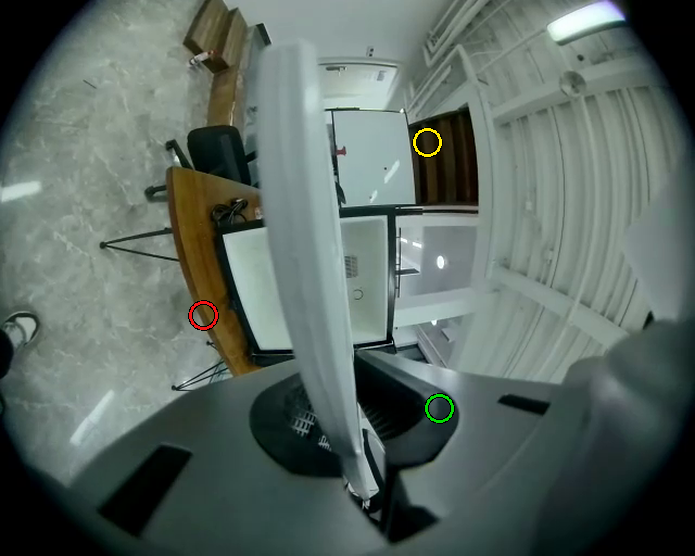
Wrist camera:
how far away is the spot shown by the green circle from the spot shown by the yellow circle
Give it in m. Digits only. 2.60
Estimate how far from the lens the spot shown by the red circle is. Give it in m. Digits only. 0.32
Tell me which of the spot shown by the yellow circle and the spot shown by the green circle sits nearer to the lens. spot shown by the green circle
